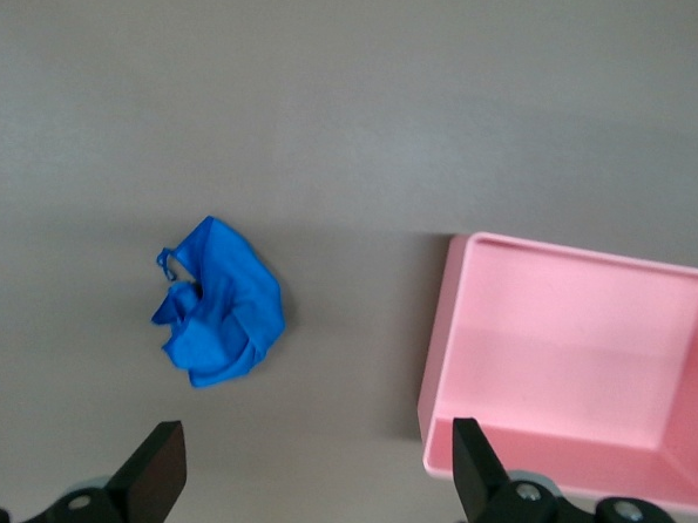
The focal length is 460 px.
Prompt: Measure how far the point at (635, 151) and the point at (398, 412) are from each other. [m]
Response: 0.402 metres

Prompt: Distance of the point at (408, 468) from camera < 0.2 metres? Reply YES or NO.
Response: NO

Prompt: How far does the camera sit from the point at (398, 412), in m?
Response: 0.544 metres

Prompt: Depth of the point at (379, 27) from the viewer, in m?
Response: 0.481 metres

Prompt: How far is the point at (568, 434) from me, looking through this camera, in m?
Response: 0.547 metres

